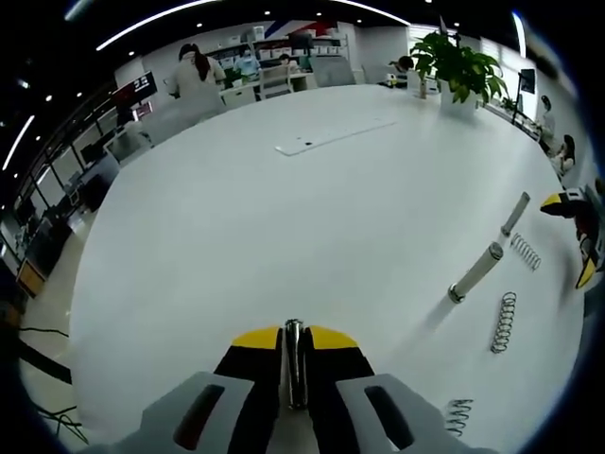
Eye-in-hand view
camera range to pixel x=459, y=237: 15cm
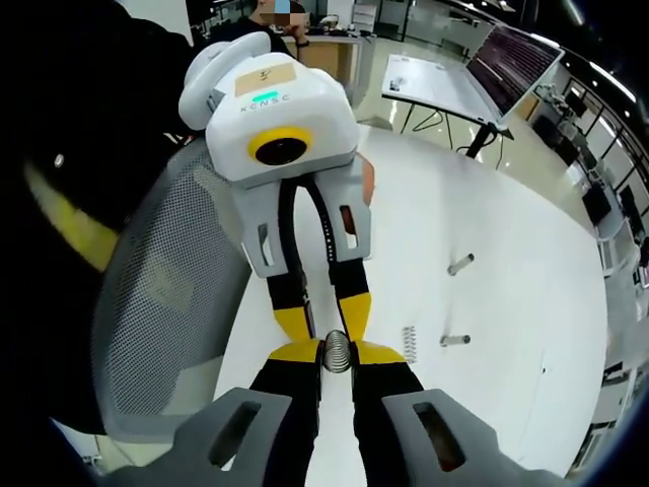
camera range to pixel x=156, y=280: 19cm
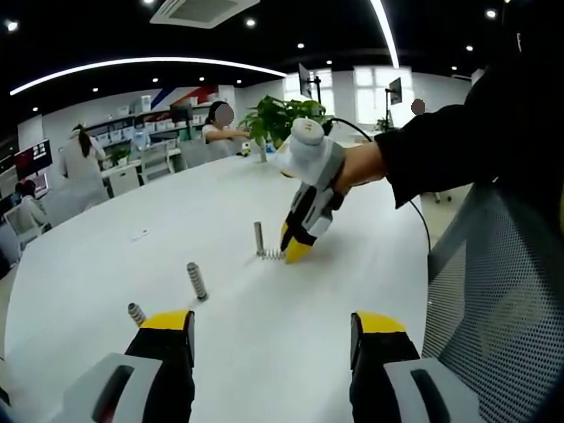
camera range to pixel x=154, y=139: 449cm
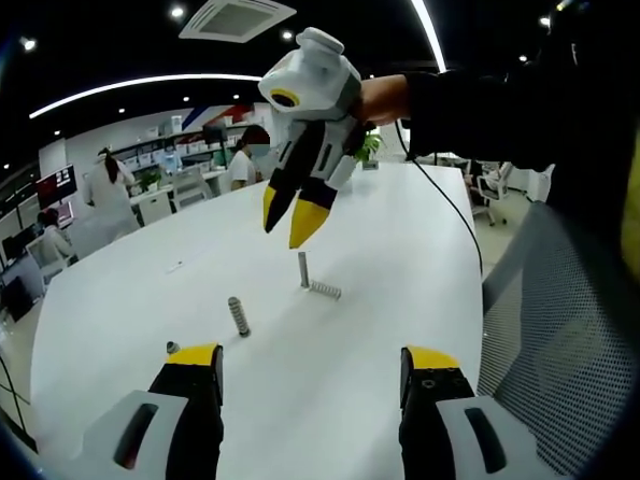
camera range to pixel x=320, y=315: 29cm
